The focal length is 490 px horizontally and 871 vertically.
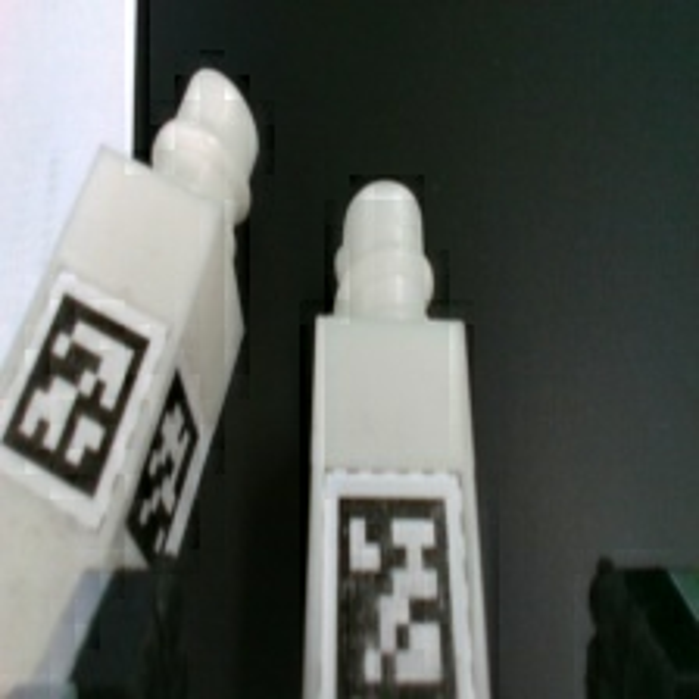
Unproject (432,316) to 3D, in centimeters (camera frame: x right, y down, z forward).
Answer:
(2.2, -0.4, 13.7)

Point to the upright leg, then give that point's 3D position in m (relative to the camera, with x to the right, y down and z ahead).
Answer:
(391, 469), at (0.007, 0.013, 0.092)

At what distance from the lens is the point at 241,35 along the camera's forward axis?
0.539 feet

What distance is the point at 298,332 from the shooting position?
0.441 ft

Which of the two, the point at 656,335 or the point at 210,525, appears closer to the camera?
the point at 210,525

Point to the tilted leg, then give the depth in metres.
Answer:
[126,344], 0.096 metres

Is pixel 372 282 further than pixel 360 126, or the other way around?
pixel 360 126

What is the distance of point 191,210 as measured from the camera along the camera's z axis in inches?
4.18

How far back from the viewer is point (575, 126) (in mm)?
160

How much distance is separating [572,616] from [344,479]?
2.46 inches

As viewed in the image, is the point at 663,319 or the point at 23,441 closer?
the point at 23,441

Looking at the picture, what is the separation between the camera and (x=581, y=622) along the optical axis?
0.379ft

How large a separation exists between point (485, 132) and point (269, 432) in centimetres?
8.7

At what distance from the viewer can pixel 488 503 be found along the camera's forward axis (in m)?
0.123

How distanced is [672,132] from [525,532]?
0.319 feet

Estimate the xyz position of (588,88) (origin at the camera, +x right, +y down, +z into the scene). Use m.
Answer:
(0.078, -0.048, 0.164)

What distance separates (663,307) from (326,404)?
0.106 meters

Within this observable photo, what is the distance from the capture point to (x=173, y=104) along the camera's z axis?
15.5 cm

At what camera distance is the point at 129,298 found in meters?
0.099
